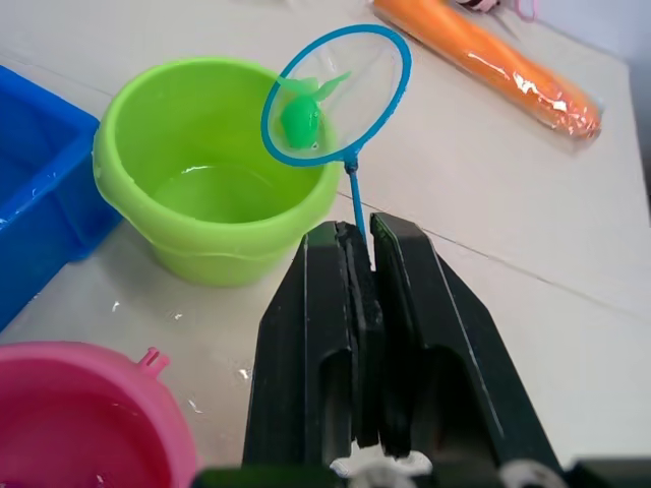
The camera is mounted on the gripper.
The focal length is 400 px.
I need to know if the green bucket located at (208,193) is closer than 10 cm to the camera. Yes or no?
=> No.
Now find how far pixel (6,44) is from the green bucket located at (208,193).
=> About 21.7 cm.
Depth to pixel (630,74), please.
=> About 55.8 cm.
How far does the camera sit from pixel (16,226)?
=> About 17.4 cm.
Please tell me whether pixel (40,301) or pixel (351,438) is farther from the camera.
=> Pixel (40,301).
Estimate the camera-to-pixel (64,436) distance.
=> About 17.6 cm.
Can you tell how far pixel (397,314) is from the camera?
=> About 6.4 cm.
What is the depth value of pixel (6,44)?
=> About 30.6 cm.
